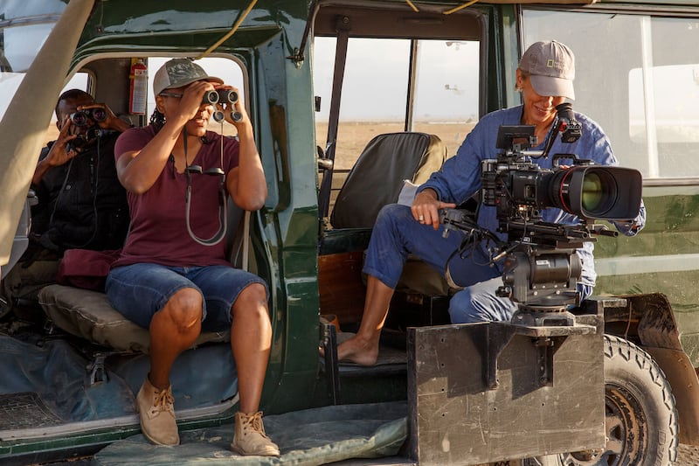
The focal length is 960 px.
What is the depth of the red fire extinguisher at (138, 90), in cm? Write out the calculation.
Edge pixels: (139, 58), (138, 115)
Physical size ≈ 30.3 cm
Size in the image = √((139 - 138)² + (115 - 58)²) = 57 px
Depth = focal length · physical size / size in the image = 960 · 30.3 / 57 = 510.3 cm
